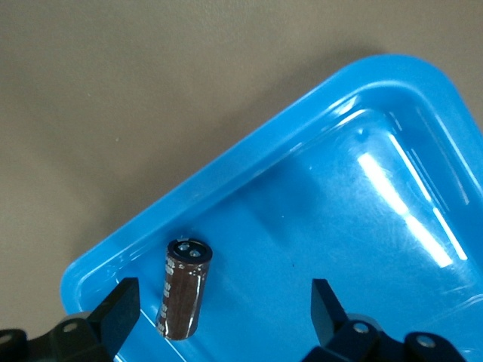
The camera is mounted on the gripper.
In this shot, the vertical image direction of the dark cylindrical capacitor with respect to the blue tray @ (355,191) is down.
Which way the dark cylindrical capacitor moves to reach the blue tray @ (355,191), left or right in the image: right.
